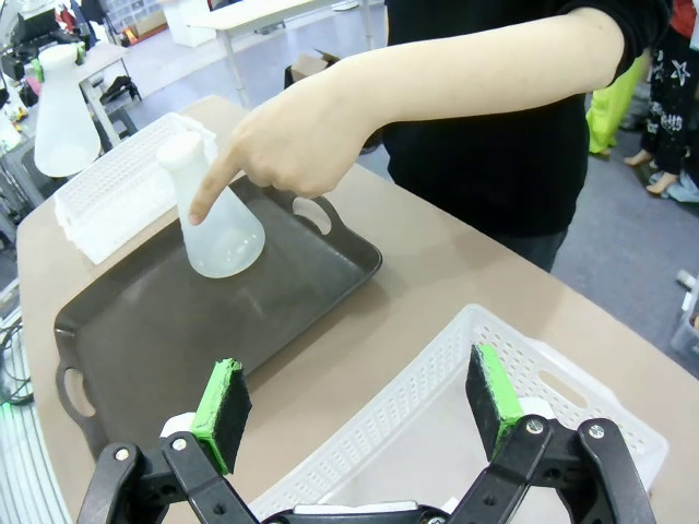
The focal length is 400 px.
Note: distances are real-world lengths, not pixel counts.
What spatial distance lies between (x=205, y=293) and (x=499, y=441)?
430mm

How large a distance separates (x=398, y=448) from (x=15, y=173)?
247.7cm

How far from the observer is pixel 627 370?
12.77 inches

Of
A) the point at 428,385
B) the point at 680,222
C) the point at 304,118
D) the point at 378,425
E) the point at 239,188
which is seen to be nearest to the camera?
the point at 304,118

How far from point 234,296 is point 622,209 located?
1821 millimetres

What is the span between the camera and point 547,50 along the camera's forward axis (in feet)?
0.827

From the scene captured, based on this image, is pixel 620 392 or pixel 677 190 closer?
pixel 620 392

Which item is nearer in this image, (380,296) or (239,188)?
(380,296)

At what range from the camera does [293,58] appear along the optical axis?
3.347 m

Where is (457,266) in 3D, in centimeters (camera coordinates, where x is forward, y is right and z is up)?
(44.2, 12.2, 0.4)

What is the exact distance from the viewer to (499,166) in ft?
1.587

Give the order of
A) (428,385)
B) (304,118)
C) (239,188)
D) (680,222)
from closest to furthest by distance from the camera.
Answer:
(304,118) → (428,385) → (239,188) → (680,222)

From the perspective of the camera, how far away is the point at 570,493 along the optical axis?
8.2 centimetres

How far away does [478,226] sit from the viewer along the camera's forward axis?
0.587 metres

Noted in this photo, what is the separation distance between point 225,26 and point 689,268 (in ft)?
7.634

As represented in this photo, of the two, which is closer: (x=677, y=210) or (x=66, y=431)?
(x=66, y=431)

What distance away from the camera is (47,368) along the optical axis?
42.8 cm

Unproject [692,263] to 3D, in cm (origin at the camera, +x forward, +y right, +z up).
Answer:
(129.5, 154.1, 2.9)

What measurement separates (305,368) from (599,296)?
1.338m

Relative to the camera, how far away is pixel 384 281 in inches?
17.55

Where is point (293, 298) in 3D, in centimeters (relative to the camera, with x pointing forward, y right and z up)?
(44.3, -6.5, -3.2)

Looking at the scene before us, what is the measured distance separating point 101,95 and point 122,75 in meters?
0.328

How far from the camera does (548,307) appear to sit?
388 millimetres
